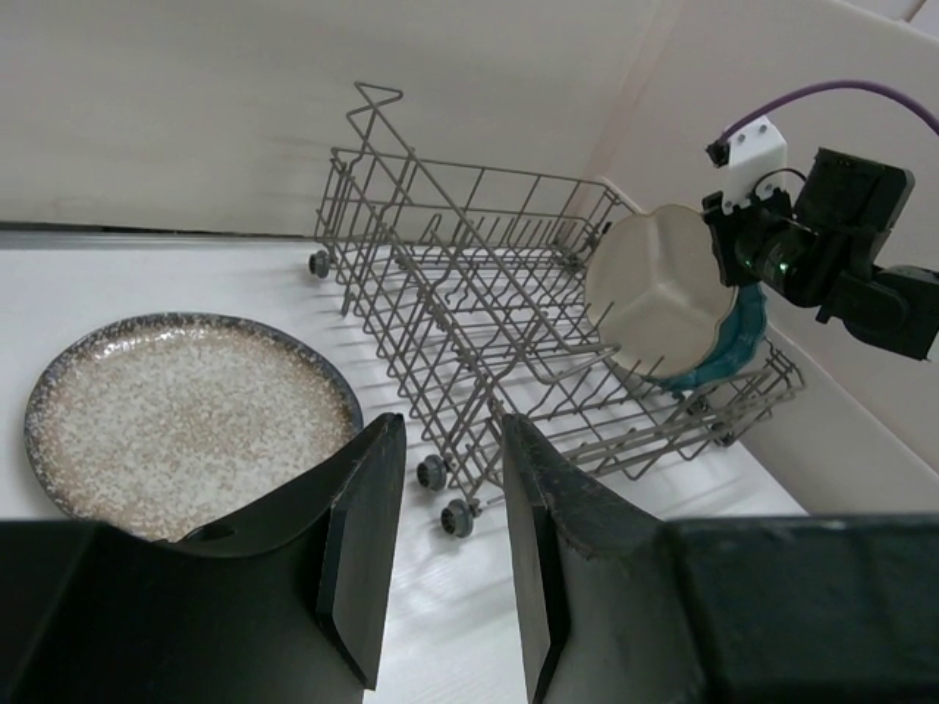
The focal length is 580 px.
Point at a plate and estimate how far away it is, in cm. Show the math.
Location: (167, 418)
Edge pixels: (41, 485), (307, 346)
Span in the image = sqrt((307 - 41)**2 + (485 - 346)**2) = 300 px
True span ~ 26.6 cm
Depth = focal length * true span / span in the image = 580 * 26.6 / 300 = 51.4 cm
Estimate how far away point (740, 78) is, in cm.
83.4
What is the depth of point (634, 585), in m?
0.042
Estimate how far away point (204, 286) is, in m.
0.656
